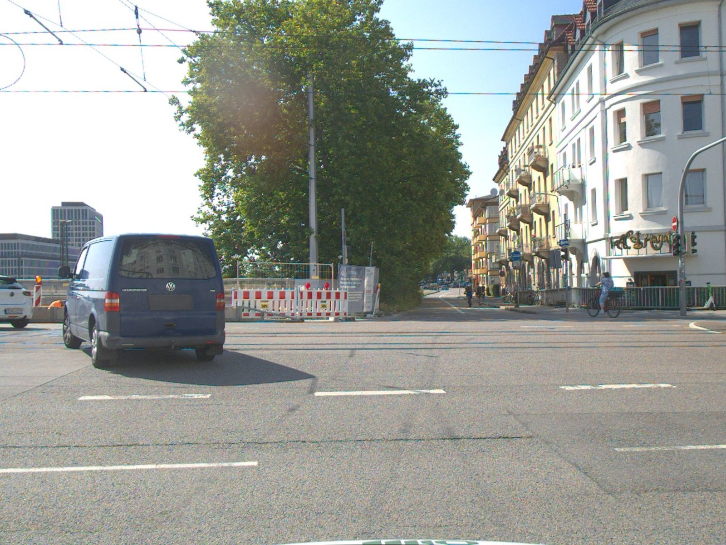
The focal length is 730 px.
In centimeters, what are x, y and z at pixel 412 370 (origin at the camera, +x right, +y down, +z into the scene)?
(72, 135, 1055)

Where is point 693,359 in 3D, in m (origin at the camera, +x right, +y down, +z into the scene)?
(5.24, 1.31, 11.52)

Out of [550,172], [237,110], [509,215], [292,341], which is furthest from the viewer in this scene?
[509,215]

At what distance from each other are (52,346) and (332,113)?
21598mm

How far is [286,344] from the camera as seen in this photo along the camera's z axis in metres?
14.2

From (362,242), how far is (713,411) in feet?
88.3

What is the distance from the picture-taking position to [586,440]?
6511mm

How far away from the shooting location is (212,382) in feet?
32.1

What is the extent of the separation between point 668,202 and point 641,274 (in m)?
3.75

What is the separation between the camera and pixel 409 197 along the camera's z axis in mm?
36979

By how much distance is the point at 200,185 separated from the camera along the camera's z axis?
132 ft

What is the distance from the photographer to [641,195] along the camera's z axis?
120ft

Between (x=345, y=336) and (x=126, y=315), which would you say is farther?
(x=345, y=336)

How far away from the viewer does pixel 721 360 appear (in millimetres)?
11366

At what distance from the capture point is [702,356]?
11.7 m

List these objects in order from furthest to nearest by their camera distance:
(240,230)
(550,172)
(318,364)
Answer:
(550,172), (240,230), (318,364)

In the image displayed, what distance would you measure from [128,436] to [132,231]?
4.47 meters

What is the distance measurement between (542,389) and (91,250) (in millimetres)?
7825

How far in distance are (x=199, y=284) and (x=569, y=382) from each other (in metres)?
5.36

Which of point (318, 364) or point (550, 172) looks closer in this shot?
point (318, 364)

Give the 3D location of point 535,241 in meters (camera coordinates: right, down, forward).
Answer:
(14.09, -2.42, 59.50)

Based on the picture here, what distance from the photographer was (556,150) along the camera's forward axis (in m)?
53.8
